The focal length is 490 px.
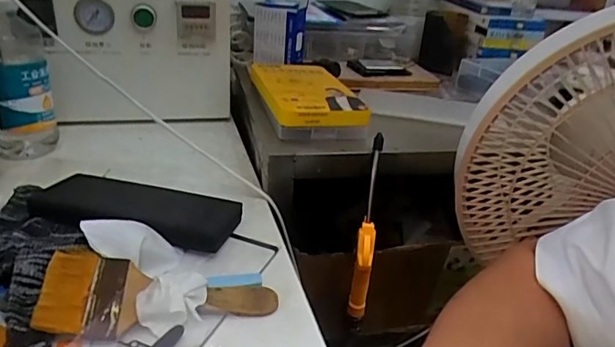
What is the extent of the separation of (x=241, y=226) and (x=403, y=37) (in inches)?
17.97

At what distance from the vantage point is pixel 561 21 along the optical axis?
924 millimetres

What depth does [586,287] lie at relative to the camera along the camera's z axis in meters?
0.30

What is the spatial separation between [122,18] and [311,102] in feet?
0.89

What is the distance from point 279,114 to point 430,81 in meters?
0.33

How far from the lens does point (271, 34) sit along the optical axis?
2.270 ft

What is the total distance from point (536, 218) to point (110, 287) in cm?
37.0

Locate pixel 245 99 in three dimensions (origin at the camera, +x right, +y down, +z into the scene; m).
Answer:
(-0.088, -0.105, 0.693)

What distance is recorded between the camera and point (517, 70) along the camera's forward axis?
408 millimetres

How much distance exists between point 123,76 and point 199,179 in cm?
20.1

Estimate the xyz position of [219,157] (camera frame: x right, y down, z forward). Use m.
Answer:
(-0.109, -0.020, 0.604)

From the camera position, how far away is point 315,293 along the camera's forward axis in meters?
0.58

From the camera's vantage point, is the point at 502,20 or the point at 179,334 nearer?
the point at 179,334

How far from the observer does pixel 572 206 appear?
0.44 metres

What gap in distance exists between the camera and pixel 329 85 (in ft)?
1.99

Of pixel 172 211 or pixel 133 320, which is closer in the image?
pixel 133 320

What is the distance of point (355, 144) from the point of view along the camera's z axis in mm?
555

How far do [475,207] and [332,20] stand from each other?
1.453 feet

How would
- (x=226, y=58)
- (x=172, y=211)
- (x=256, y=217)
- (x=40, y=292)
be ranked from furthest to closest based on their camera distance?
(x=226, y=58)
(x=256, y=217)
(x=172, y=211)
(x=40, y=292)

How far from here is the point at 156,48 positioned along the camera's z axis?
2.089 ft

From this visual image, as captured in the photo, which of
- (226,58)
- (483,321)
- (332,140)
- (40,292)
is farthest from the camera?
(226,58)

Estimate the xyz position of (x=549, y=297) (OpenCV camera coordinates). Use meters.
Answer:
(0.158, 0.081, 0.317)

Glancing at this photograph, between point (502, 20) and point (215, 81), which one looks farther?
point (502, 20)
